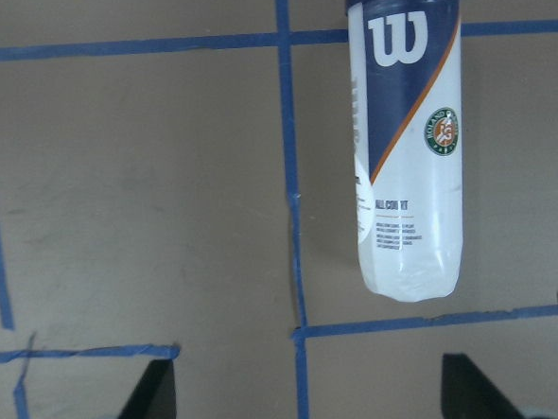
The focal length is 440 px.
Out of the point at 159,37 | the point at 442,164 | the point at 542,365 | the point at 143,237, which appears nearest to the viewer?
the point at 442,164

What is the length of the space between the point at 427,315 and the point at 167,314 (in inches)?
8.78

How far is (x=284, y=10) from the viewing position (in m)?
0.335

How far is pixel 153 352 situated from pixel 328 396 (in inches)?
6.19

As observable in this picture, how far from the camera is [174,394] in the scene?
0.147 m

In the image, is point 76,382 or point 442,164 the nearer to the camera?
point 442,164

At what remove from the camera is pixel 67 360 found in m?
0.365

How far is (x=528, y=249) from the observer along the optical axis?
382mm

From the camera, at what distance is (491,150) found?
1.199 ft

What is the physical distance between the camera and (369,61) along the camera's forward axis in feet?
0.945

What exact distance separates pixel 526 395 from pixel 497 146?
23.1 centimetres

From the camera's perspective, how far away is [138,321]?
14.33 inches

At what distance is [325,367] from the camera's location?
384 mm

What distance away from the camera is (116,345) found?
36.6 cm

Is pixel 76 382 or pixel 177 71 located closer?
pixel 177 71

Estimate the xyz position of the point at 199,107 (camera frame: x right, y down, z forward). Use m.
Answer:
(-0.062, -0.080, 0.341)

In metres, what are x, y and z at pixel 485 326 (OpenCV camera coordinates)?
(0.182, 0.103, 0.390)

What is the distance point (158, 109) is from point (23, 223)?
141 mm

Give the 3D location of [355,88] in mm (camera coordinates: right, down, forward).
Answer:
(53, -84, 305)

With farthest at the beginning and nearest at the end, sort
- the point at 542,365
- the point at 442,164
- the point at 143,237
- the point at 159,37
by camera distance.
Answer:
the point at 542,365 → the point at 143,237 → the point at 159,37 → the point at 442,164

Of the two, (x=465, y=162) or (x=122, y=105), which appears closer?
(x=122, y=105)

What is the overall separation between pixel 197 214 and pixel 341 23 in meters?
0.188

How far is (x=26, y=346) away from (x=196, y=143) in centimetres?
22.1
